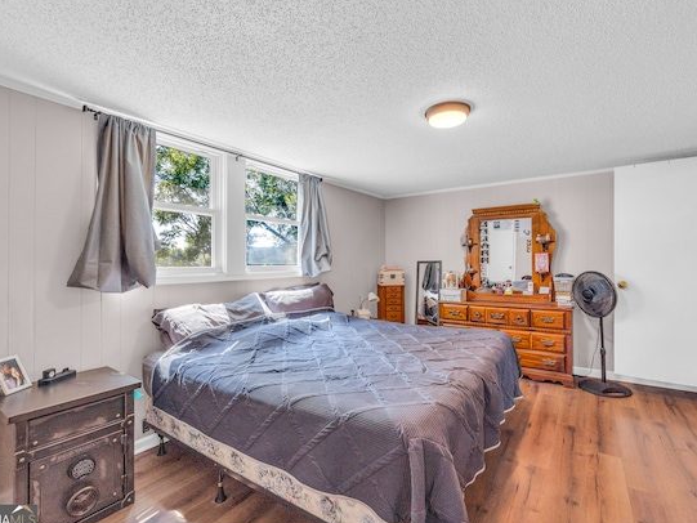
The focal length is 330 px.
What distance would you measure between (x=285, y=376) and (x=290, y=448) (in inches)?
16.0

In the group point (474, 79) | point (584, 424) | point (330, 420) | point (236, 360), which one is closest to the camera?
point (330, 420)

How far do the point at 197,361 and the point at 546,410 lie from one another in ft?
9.50

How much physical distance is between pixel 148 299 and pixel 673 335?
464cm

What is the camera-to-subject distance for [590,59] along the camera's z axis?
1605 millimetres

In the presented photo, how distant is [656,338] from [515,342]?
1269 millimetres

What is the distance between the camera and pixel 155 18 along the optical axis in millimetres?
1437

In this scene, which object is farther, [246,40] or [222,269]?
[222,269]

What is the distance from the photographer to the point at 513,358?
2.67 m

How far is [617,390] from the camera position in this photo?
3177 mm

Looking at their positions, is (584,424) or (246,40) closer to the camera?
(246,40)

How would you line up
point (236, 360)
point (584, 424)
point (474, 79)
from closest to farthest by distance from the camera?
point (474, 79) < point (236, 360) < point (584, 424)

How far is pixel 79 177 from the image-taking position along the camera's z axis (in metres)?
2.26

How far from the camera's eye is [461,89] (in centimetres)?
194

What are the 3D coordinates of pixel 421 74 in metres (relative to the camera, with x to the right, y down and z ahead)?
(0.41, -1.02, 1.78)

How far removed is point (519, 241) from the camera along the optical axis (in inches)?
159

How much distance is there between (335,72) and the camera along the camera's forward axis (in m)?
1.80

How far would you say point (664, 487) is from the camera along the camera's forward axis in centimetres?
185

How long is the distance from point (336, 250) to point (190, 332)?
7.41ft

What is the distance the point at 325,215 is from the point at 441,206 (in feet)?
5.83

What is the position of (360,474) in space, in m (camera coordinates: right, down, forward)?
(0.05, 0.84, 1.33)

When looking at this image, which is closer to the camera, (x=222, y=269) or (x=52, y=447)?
(x=52, y=447)

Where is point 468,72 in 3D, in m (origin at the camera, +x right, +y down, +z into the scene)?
(0.66, -1.02, 1.76)
